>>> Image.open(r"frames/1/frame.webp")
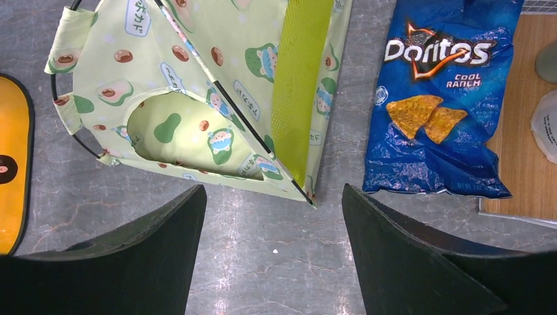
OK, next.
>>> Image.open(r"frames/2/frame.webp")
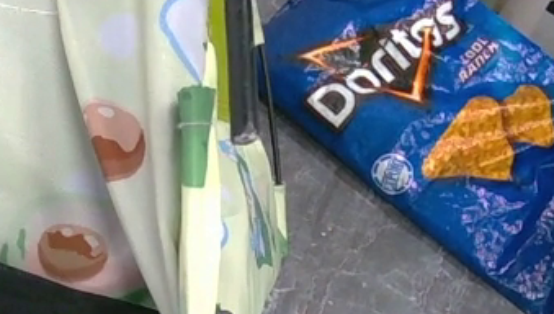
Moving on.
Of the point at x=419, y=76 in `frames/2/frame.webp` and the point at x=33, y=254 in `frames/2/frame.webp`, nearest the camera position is the point at x=33, y=254 in `frames/2/frame.webp`.
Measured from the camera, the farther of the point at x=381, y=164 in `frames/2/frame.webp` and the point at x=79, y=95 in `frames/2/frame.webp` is the point at x=381, y=164 in `frames/2/frame.webp`.
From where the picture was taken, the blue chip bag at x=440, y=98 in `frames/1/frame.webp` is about thirty-five centimetres away.
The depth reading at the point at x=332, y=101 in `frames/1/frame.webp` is forty-five centimetres.
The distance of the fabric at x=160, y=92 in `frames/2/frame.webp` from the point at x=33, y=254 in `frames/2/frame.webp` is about five centimetres.
